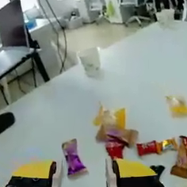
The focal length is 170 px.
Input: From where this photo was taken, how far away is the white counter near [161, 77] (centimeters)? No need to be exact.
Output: Around 49 cm.
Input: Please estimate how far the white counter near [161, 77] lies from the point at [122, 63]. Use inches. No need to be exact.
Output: I get 7 in.
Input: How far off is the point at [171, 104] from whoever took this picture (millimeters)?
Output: Roughly 377 mm.
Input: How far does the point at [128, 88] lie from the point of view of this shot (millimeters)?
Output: Looks like 487 mm.
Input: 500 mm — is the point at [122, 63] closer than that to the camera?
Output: No.
